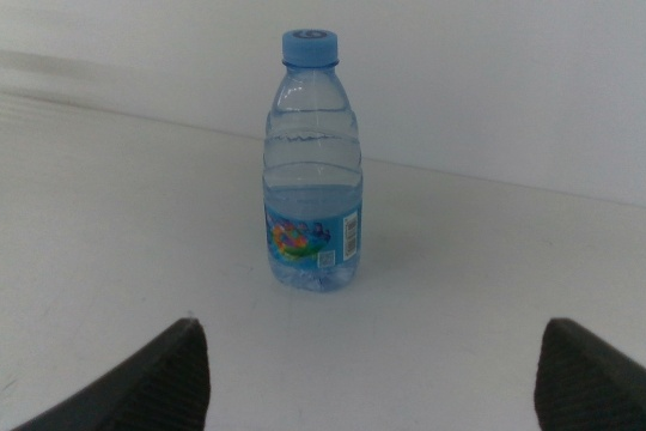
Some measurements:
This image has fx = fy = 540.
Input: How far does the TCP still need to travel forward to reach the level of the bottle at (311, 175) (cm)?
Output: I'd say 21.2 cm.
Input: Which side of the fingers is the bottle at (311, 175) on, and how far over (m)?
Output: 0.026 m to the left to line up with the bottle at (311, 175).
